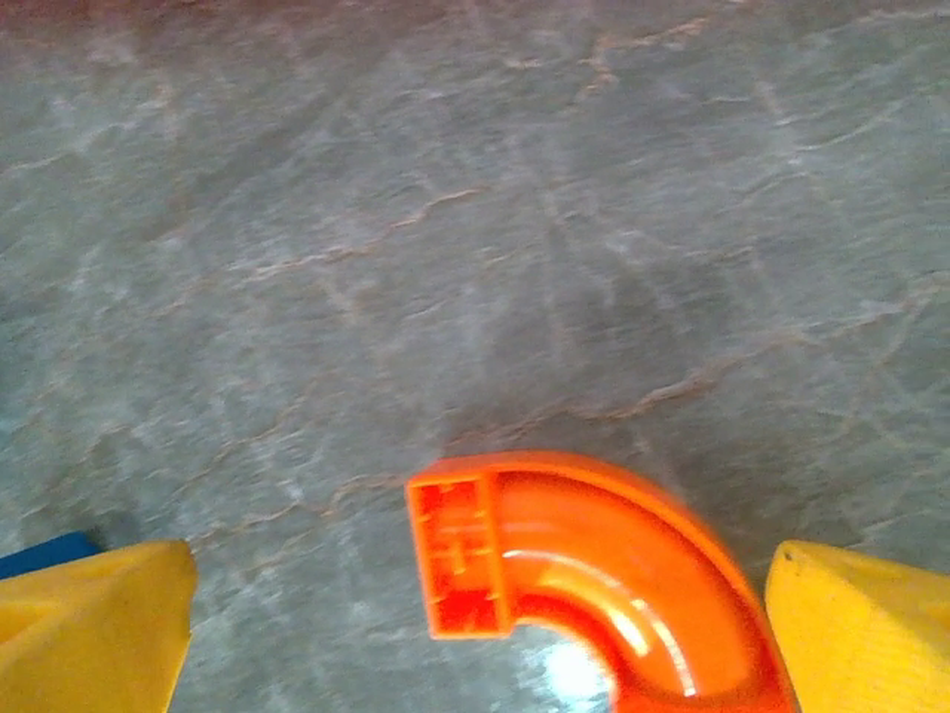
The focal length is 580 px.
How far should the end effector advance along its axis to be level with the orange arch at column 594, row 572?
1.0 cm
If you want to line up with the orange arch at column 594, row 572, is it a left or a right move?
right
